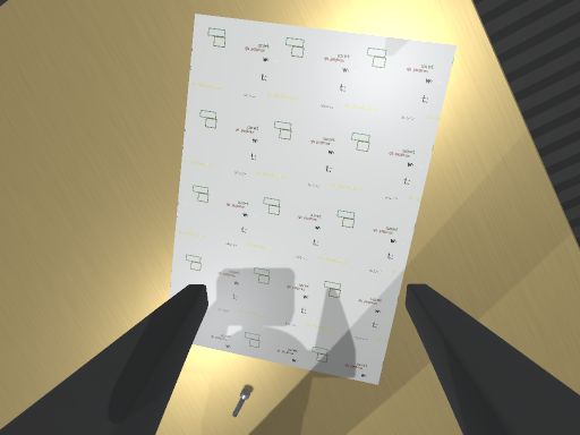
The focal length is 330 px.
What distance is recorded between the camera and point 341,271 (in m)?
0.291

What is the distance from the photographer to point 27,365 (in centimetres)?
35.0

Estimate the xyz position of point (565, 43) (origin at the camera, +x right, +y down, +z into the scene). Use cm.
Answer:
(66.3, -41.8, 78.4)

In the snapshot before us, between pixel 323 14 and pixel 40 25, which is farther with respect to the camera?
pixel 40 25

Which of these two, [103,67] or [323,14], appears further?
[103,67]

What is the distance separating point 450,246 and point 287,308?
0.502 ft

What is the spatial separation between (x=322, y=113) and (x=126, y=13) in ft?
0.612

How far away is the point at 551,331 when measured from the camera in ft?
0.911

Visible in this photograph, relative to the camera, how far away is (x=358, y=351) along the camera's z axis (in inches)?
11.88

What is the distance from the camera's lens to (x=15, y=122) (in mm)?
305

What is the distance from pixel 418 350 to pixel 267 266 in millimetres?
156

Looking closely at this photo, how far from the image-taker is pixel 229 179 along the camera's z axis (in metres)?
0.289

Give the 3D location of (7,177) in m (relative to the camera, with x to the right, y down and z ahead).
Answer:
(-0.273, -0.039, 0.315)

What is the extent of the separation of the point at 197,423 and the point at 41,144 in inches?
12.36

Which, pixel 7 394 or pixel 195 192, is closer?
pixel 195 192

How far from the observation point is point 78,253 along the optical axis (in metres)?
0.320

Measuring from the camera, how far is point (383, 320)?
0.294m
